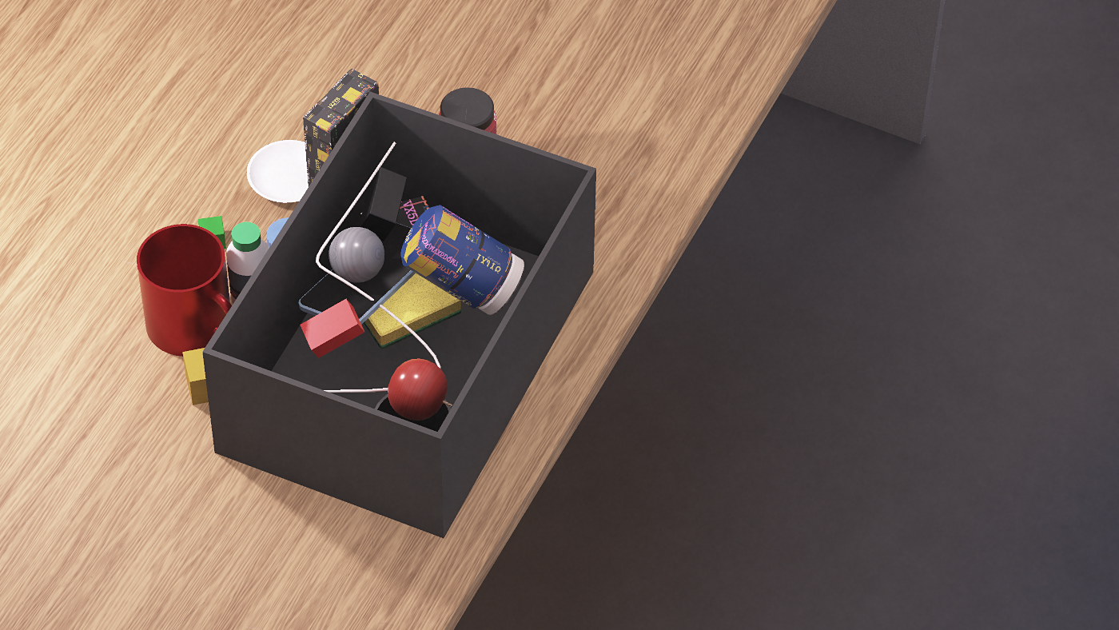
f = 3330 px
1. What distance separates the block seen at x=332, y=328 from the box seen at x=383, y=202 in m? Answer in JSON.
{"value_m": 0.17}
2. Quick one: depth of the box seen at x=383, y=202 in m? Answer in JSON.
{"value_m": 3.46}
3. how far is the mug seen at x=182, y=287 from the point at x=145, y=620 in real life
Report lengths in m. Answer in JSON.
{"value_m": 0.42}
4. Distance from the point at x=161, y=284 to the point at x=466, y=235 in m? Answer in JSON.
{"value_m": 0.37}
5. Find the distance between the mug seen at x=182, y=287 and the camera. Report lengths in m. Answer in JSON.
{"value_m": 3.55}
6. What is the depth value of the block seen at x=332, y=328 in m? Answer in JSON.
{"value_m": 3.36}
7. What's the camera's distance to the point at x=145, y=620 in m? Answer in JSON.
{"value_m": 3.30}
8. Calculate the distance from the point at x=423, y=202 to the point at x=410, y=71. Report lengths in m. Answer in JSON.
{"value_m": 0.27}
